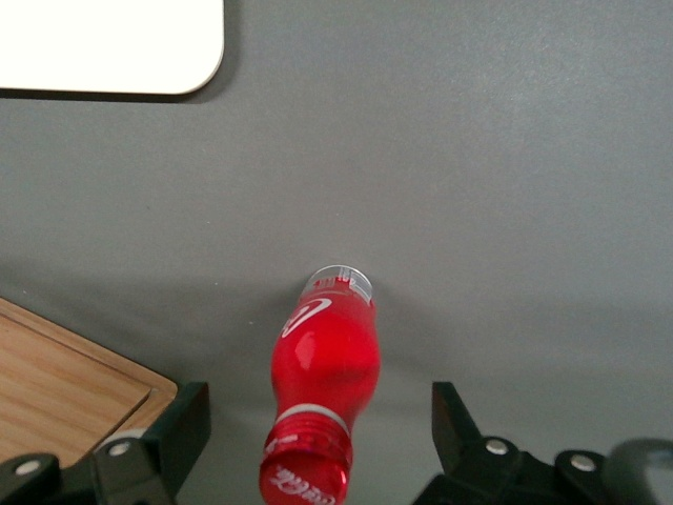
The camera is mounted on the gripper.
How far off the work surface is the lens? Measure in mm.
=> The lens's height over the work surface is 283 mm.
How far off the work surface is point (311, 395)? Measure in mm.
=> Relative to the work surface, the height of point (311, 395) is 149 mm.
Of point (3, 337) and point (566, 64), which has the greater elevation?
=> The one that's higher is point (3, 337).
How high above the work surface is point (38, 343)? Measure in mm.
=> Relative to the work surface, the height of point (38, 343) is 38 mm.
